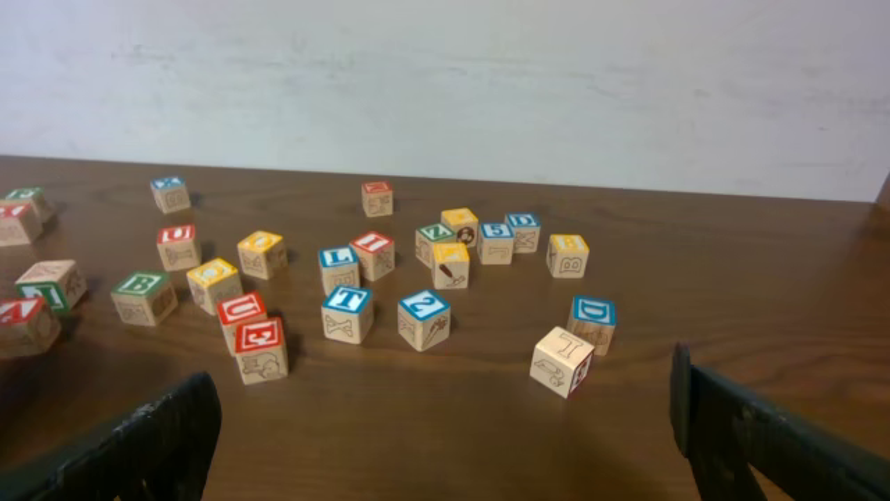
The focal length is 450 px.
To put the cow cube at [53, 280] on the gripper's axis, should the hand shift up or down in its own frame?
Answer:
Down
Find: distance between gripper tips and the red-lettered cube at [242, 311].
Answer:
27.0 cm
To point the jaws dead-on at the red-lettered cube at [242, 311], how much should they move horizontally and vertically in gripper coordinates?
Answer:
14.4 cm left and 10.4 cm down
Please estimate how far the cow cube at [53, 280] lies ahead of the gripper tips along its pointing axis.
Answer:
23.2 cm
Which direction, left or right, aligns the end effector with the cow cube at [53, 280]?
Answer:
Left
